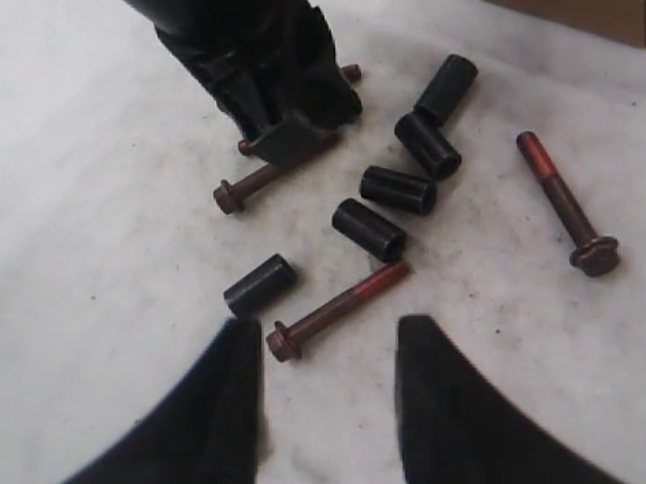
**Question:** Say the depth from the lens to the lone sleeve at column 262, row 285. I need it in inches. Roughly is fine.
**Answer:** I'd say 13 inches.

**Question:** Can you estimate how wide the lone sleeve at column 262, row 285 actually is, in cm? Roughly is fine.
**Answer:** The lone sleeve at column 262, row 285: about 2 centimetres.

